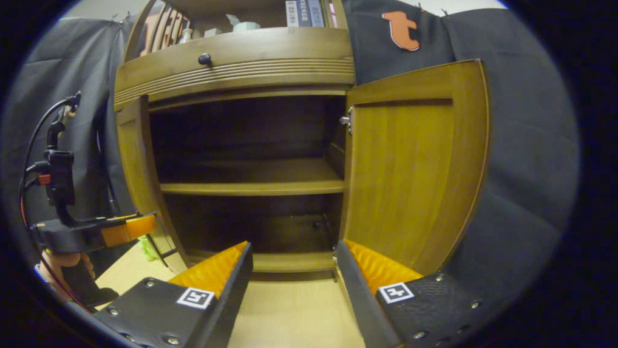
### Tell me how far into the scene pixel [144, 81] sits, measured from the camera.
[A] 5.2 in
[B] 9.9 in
[B] 9.9 in

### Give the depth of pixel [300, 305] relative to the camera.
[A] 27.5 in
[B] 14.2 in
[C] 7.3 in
[B] 14.2 in

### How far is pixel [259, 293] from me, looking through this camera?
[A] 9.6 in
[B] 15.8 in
[B] 15.8 in

